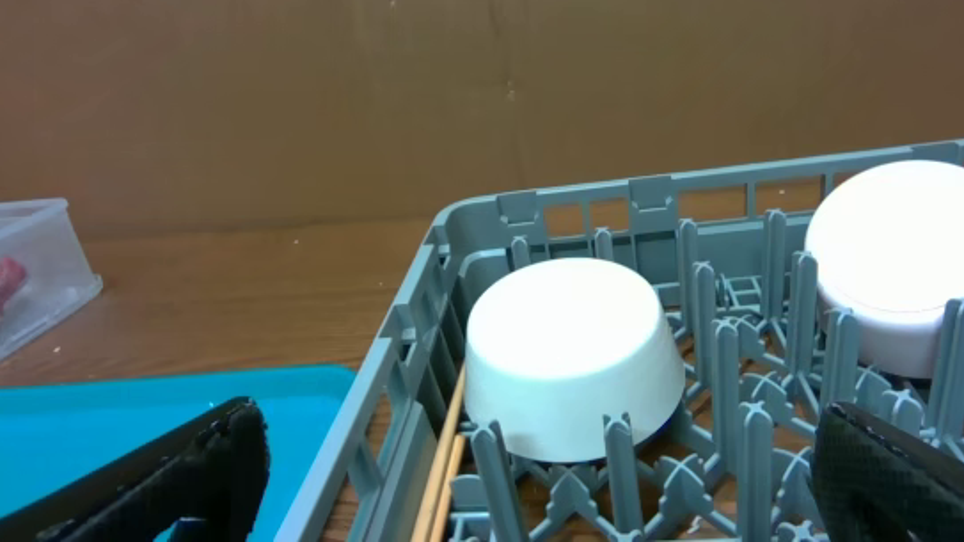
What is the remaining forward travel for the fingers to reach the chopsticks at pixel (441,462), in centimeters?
~14.5 cm
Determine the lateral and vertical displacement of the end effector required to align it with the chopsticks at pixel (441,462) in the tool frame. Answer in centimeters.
left 5.1 cm, down 16.6 cm
